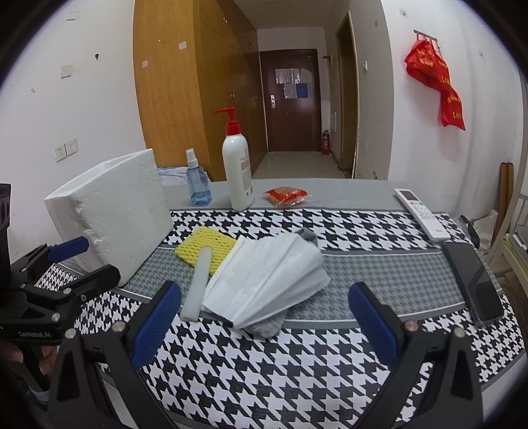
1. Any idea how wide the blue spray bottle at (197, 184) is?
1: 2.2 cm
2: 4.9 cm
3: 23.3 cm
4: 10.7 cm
2
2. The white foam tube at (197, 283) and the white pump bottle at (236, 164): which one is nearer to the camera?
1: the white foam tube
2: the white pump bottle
1
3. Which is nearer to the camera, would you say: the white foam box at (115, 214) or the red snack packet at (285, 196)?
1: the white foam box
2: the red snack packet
1
